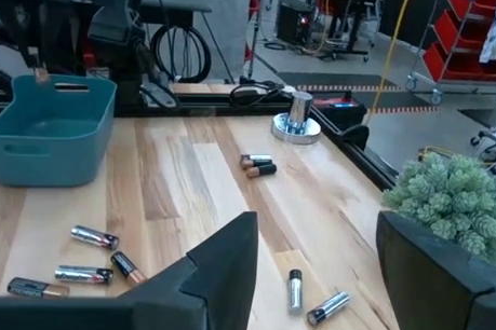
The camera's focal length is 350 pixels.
Would a gripper entering from the right border of the photo reach the dark cylindrical battery near (26, 288) sooner than one entering from the left border?
No.
If the gripper and the dark cylindrical battery near (26, 288) were listed in the camera's left-to-right order, would the dark cylindrical battery near (26, 288) come first?
Yes.
